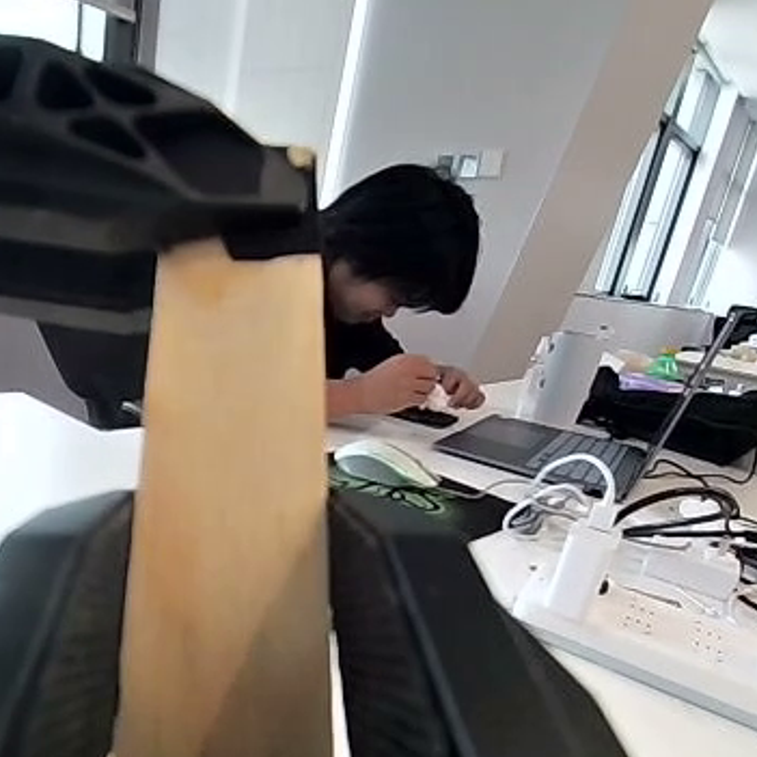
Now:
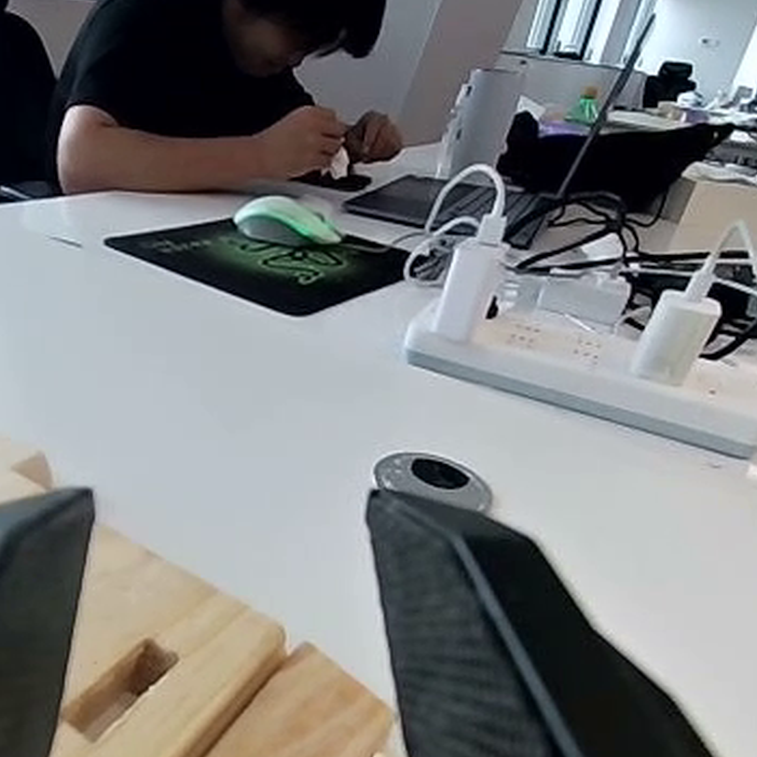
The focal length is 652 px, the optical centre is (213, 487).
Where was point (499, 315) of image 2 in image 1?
[610, 591]
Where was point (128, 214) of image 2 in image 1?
hidden
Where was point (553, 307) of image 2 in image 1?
[659, 575]
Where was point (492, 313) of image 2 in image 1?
[604, 589]
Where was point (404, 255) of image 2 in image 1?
[501, 505]
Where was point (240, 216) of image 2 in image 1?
[341, 454]
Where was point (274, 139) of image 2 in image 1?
[373, 382]
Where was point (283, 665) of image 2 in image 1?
out of view
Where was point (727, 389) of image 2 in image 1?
out of view
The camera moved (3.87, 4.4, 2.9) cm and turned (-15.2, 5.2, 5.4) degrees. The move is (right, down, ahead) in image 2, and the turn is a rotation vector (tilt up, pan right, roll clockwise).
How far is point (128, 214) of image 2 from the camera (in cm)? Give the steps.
Match in image 1: hidden, so can't triangulate
Depth ≈ 73.8 cm
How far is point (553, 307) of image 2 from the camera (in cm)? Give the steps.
Match in image 1: (659, 575)
Lens distortion: small
With the camera's turn undone = (659, 575) rotated by (15.2, -5.2, -5.4) degrees = (578, 363)
Parallax in y = 363 - 307 = 56 px
Pixels from centre = 363 - 487 = -124 px
Depth = (focal length · move down - pixels from centre · move ahead) / parallax = (652 · 4.4 - (-124) · 2.9) / 56 = (2868.8 - (-359.6)) / 56 = 3228.4 / 56 = 57.6 cm
